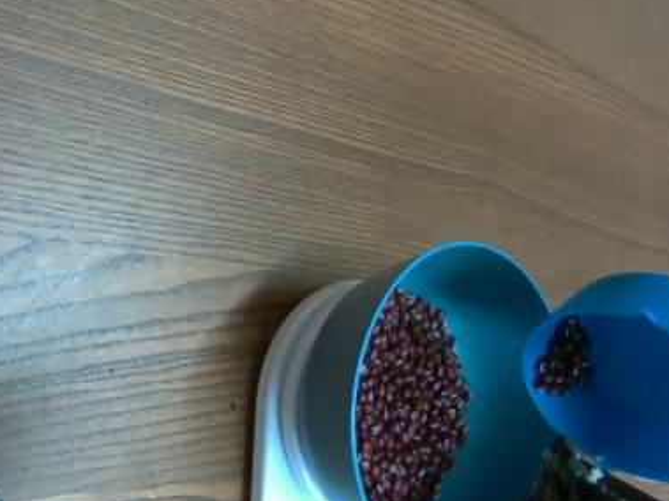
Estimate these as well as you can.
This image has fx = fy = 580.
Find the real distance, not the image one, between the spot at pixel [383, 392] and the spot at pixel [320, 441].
2.2 inches.

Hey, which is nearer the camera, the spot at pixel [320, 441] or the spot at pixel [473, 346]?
The spot at pixel [320, 441].

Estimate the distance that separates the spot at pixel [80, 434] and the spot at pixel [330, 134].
9.5 inches.

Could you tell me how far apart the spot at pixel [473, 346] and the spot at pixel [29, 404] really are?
10.1 inches.

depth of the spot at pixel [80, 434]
10.1 inches.

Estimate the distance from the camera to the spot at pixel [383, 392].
12.0 inches.

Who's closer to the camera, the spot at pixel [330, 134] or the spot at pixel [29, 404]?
The spot at pixel [29, 404].

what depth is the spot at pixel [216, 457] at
11.8 inches.

